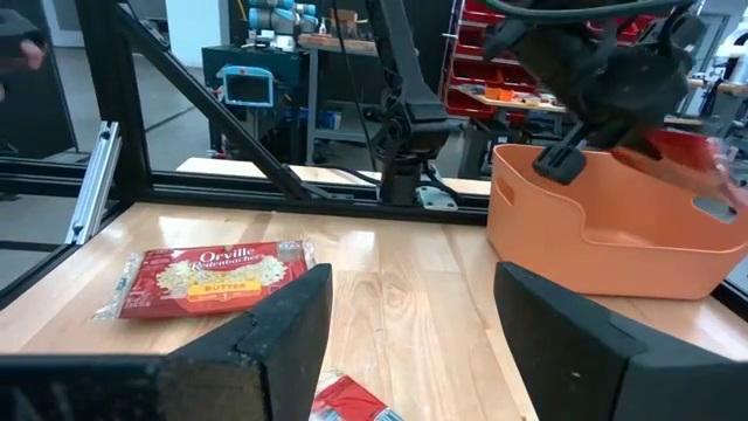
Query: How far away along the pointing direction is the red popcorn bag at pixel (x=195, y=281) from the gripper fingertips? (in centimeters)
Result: 19.8 centimeters ahead.
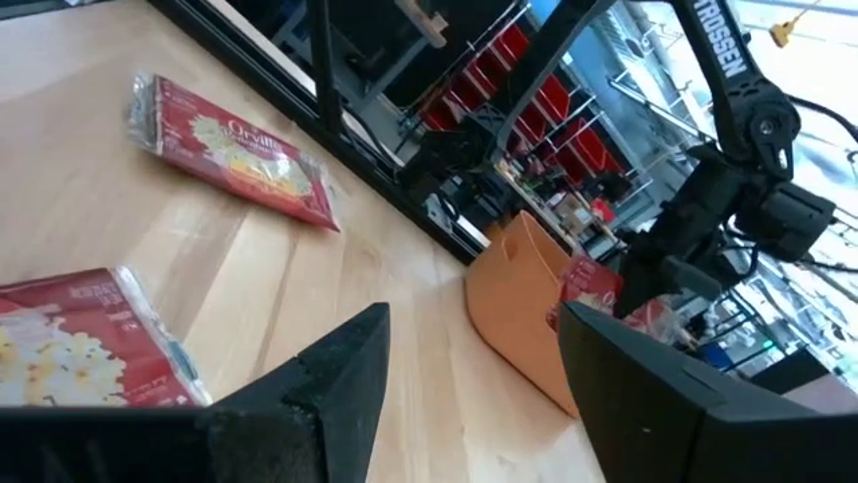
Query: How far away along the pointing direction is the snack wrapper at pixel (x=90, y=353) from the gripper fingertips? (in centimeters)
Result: 5.0 centimeters ahead.
